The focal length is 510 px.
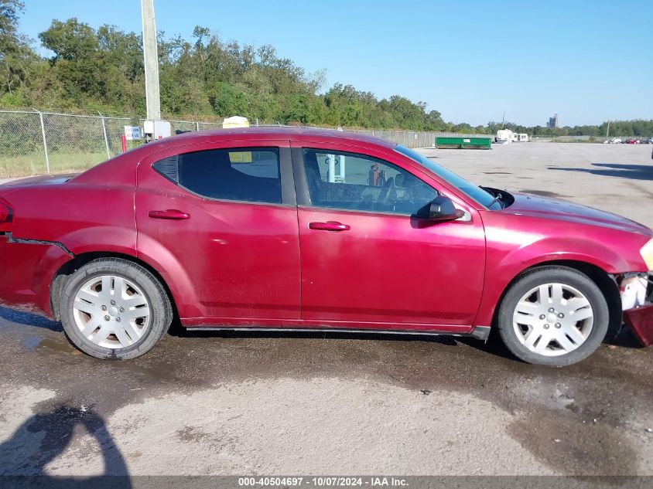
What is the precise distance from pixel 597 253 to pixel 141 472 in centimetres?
309

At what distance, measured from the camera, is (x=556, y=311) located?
11.5ft

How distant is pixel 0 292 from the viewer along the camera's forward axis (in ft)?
12.2

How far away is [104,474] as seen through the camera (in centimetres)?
247

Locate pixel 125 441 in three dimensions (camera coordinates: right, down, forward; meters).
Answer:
(-1.09, 1.07, 2.74)

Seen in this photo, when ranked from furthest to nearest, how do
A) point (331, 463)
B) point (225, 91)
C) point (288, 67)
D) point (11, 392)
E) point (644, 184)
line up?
point (288, 67) > point (225, 91) > point (644, 184) > point (11, 392) > point (331, 463)

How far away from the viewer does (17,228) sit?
3.61 meters

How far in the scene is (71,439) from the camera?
276 cm

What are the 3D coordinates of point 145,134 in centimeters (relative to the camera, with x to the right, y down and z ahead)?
(-438, -268, 1229)

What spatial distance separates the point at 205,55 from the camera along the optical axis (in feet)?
206

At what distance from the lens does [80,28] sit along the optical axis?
130ft

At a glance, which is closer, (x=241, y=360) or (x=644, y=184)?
(x=241, y=360)

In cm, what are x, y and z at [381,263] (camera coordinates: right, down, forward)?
(37, 13, 347)

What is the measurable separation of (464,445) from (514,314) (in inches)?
45.8

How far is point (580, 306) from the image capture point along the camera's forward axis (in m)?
3.49

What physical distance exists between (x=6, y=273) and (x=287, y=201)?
6.90ft

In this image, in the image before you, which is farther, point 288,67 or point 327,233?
point 288,67

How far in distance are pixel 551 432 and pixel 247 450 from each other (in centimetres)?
168

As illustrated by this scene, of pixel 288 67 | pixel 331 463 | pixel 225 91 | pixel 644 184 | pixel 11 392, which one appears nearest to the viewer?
pixel 331 463

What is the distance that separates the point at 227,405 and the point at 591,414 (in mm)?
2186

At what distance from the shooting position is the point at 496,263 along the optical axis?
3.44 meters

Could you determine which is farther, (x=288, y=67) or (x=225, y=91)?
(x=288, y=67)

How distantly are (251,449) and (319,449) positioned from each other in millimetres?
363
